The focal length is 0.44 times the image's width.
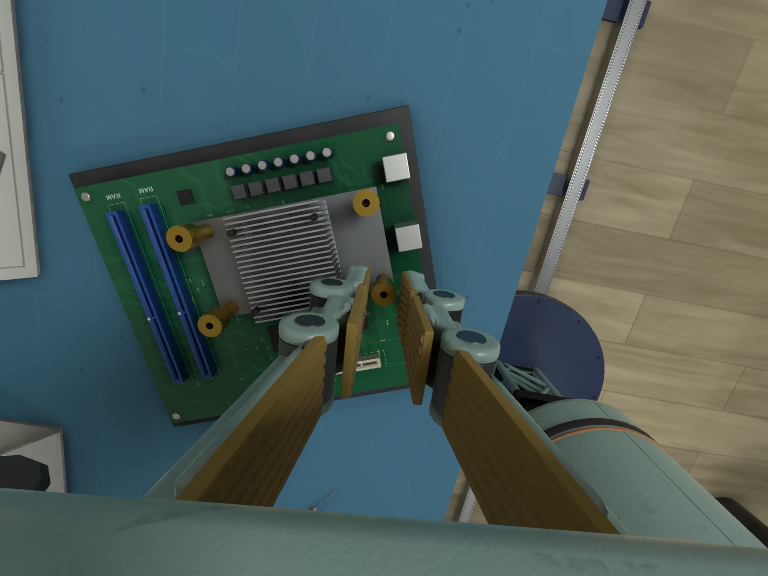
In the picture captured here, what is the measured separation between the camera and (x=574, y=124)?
3.254 ft

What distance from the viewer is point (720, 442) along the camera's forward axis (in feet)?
4.263

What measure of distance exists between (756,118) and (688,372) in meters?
0.800

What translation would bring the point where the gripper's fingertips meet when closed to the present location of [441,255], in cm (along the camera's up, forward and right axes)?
(3.6, 8.3, 4.6)

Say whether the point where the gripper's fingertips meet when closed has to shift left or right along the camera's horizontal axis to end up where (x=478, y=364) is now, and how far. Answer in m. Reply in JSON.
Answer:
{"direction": "right", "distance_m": 0.029}

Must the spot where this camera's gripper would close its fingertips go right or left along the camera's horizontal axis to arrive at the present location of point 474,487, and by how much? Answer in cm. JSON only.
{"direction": "right", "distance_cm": 2.5}

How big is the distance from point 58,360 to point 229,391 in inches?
6.23

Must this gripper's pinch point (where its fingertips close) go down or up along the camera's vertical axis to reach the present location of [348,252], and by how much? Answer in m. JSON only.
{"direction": "up", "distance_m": 0.035}

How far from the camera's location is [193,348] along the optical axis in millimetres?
272

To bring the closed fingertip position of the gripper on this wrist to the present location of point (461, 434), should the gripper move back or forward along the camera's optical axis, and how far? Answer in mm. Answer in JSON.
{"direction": "back", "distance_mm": 89}

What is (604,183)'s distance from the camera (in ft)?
3.403

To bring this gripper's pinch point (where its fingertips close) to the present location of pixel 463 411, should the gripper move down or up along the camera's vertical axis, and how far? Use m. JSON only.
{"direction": "down", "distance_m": 0.028}

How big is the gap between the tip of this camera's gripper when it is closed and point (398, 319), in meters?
0.017

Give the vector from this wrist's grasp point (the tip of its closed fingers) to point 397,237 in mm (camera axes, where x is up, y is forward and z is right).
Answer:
(43, 31, 9)

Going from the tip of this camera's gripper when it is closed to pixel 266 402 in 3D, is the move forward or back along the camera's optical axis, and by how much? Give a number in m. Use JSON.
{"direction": "back", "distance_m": 0.120}

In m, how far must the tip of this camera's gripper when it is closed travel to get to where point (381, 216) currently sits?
0.069

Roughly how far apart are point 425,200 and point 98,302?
0.922 ft

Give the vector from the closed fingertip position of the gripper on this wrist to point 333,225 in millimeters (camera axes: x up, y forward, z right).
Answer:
(53, 39, -34)

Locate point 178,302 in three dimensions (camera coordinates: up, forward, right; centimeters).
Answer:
(-1.1, 26.2, -15.3)

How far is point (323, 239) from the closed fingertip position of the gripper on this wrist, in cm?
5.6
